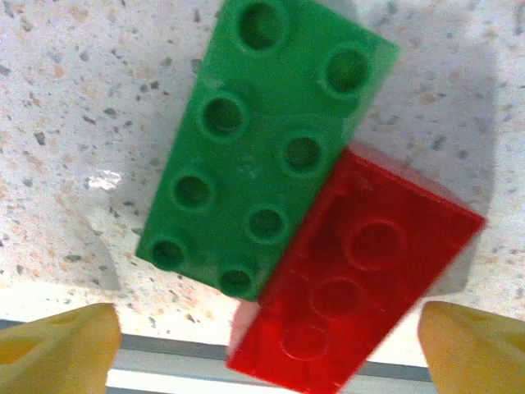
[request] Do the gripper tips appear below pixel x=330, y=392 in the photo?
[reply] no
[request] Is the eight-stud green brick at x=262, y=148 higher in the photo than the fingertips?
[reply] yes
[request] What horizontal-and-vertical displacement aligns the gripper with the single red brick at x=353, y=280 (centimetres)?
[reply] 1.9 cm right and 2.3 cm up
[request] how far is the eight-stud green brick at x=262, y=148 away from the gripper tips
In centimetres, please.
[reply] 5.3 cm
